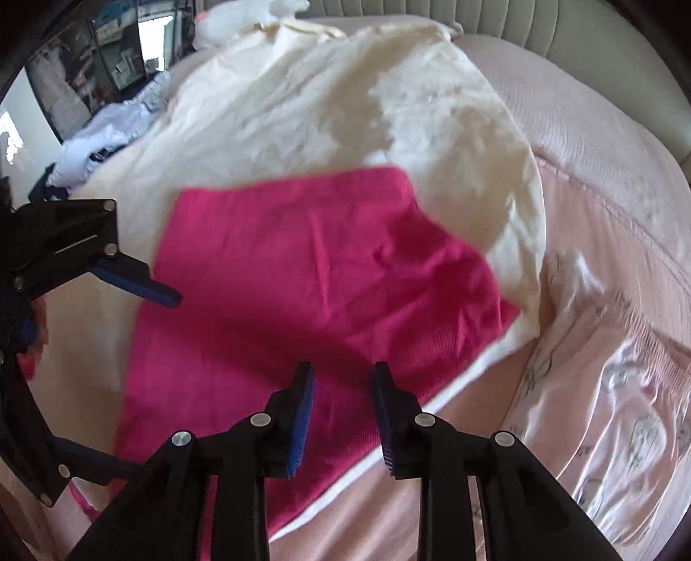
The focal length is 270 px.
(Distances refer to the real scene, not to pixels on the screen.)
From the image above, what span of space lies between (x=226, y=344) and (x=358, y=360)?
8.5cm

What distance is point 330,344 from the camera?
0.15 metres

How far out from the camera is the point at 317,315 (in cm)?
16.0

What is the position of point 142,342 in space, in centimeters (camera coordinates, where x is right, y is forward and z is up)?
(-14.9, 15.3, -3.6)

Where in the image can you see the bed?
(613,142)

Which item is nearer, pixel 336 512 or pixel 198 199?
pixel 336 512

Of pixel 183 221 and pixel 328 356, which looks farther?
pixel 183 221

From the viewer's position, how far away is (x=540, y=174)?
0.21 meters

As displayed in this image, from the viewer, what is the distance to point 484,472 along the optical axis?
2.48 inches

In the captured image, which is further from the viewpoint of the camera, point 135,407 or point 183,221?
point 183,221

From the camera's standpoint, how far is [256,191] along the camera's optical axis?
208 millimetres

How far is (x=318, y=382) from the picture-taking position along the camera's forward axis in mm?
144

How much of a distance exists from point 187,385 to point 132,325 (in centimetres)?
9.1

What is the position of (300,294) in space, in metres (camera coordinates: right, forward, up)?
(-0.027, 0.166, 0.000)

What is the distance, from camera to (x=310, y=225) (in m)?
0.18

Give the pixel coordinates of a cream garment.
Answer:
(337, 99)

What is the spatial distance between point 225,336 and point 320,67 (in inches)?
14.47

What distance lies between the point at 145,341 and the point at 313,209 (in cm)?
16.2

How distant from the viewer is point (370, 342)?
0.15 meters
